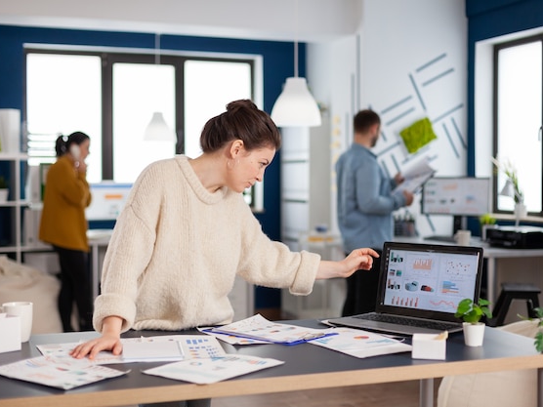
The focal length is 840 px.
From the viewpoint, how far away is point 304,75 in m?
7.82

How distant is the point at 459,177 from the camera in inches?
237

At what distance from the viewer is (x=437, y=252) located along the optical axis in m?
2.73

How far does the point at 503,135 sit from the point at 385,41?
119 cm

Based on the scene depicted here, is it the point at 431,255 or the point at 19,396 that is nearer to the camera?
the point at 19,396

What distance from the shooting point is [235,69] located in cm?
785

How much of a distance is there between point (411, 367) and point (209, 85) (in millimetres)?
5874

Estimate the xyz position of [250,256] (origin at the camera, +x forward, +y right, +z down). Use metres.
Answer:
(2.71, -0.07, 0.17)

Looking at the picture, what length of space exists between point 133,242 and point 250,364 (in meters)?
0.52

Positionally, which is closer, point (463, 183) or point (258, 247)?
point (258, 247)

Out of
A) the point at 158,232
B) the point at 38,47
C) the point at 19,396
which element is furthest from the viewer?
the point at 38,47

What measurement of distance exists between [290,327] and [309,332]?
0.11m

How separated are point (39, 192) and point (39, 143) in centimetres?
68

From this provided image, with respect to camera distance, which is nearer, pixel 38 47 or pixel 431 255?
pixel 431 255

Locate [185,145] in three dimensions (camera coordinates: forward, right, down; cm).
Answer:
(765, -78, -52)

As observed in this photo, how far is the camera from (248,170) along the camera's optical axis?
253 centimetres

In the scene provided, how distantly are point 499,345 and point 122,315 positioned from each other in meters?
1.08

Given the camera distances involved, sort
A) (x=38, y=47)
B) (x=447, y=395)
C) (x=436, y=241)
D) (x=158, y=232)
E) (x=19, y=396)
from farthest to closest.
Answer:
(x=38, y=47) > (x=436, y=241) > (x=447, y=395) > (x=158, y=232) > (x=19, y=396)

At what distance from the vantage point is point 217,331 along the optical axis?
2.54 meters

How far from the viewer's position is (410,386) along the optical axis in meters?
5.03

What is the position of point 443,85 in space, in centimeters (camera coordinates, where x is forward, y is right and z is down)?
(654, 134, -92)

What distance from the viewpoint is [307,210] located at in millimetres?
7241

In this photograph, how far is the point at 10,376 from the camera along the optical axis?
1.99 m
